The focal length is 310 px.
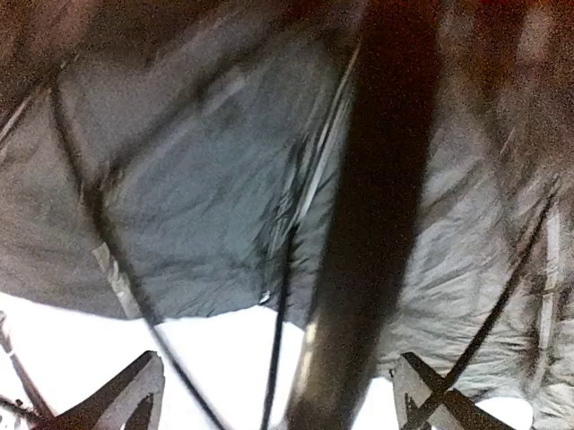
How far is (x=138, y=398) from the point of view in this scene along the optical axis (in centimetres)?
7.4

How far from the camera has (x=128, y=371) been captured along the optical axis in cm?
7.5

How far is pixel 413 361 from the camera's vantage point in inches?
3.26

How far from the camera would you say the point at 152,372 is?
8.5 centimetres

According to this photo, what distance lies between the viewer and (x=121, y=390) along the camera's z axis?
0.214 ft

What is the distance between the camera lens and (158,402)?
87mm

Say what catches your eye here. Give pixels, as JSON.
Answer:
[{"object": "blurred shaft", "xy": [377, 225]}]

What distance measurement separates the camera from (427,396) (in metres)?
0.068

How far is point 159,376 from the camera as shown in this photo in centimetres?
8.8

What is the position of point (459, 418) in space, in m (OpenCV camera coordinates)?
(0.042, 0.048, 0.052)
